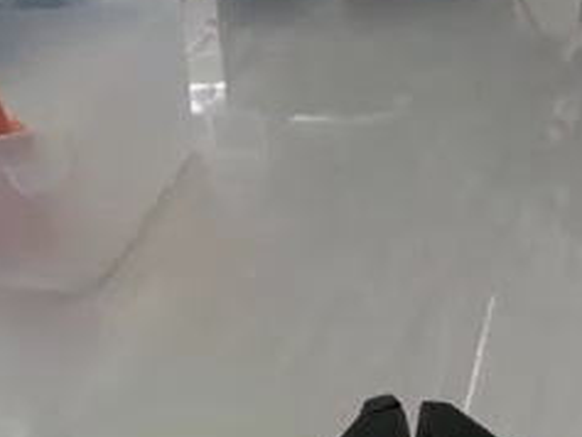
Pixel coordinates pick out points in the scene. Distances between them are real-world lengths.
- how far pixel (337,234) from pixel (254,197)
- 3.9 centimeters
- how far pixel (234,408) from pixel (168,244)
- 7.8 centimeters
- how far pixel (534,374) from pixel (111,344)
- 12.2 centimeters
